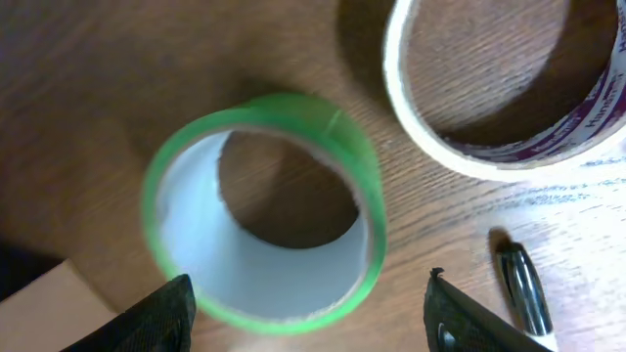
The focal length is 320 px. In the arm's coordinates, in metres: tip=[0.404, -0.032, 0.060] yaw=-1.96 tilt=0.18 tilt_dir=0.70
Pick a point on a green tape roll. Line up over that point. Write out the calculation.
Green tape roll: at (277, 289)
Going straight down, the gripper lands at: (332, 199)
Error right in the picture ≈ -0.020 m
Error up in the picture ≈ -0.032 m
Picture right, in the arm's axes = (cos(yaw), sin(yaw)) = (cos(-1.96), sin(-1.96)) = (-0.379, -0.925)
Picture up, in the arm's axes = (-sin(yaw), cos(yaw)) = (0.925, -0.379)
Move = error right × picture right + error up × picture up = -0.020 × (-0.379, -0.925) + (-0.032) × (0.925, -0.379) = (-0.022, 0.031) m
New position = tip + move = (0.404, -0.032) + (-0.022, 0.031) = (0.382, -0.001) m
Length of the move = √((-0.022)² + 0.031²) = 0.038 m
Already lined up (within 0.02 m)? 0.038 ≥ 0.02, so no
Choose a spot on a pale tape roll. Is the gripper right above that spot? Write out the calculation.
Pale tape roll: at (588, 132)
Going straight down, the gripper lands at: (332, 199)
Error right in the picture ≈ 0.092 m
Error up in the picture ≈ 0.041 m
Picture right, in the arm's axes = (cos(yaw), sin(yaw)) = (cos(-1.96), sin(-1.96)) = (-0.379, -0.925)
Picture up, in the arm's axes = (-sin(yaw), cos(yaw)) = (0.925, -0.379)
Move = error right × picture right + error up × picture up = 0.092 × (-0.379, -0.925) + 0.041 × (0.925, -0.379) = (0.003, -0.101) m
New position = tip + move = (0.404, -0.032) + (0.003, -0.101) = (0.407, -0.133) m
Length of the move = √(0.003² + (-0.101)²) = 0.101 m
Lined up (within 0.02 m)? 0.101 ≥ 0.02, so no
